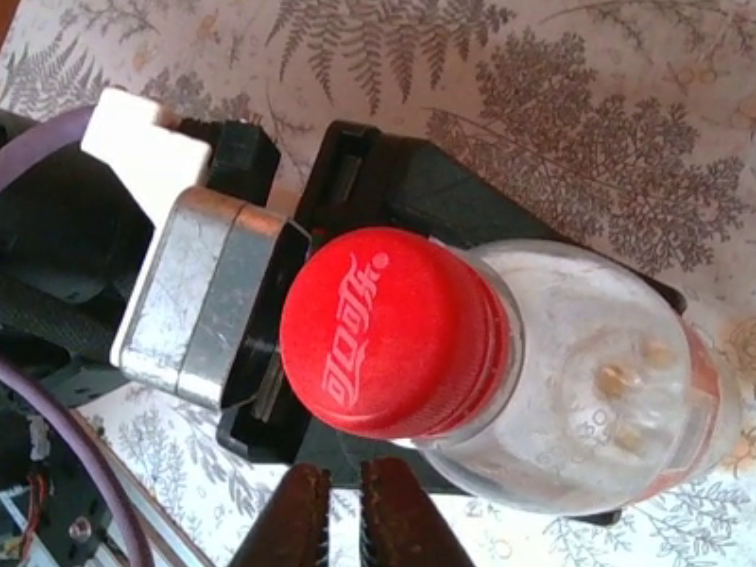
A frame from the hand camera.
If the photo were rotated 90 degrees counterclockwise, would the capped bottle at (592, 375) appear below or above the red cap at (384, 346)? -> above
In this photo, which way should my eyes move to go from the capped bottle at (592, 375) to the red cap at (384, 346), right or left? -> left
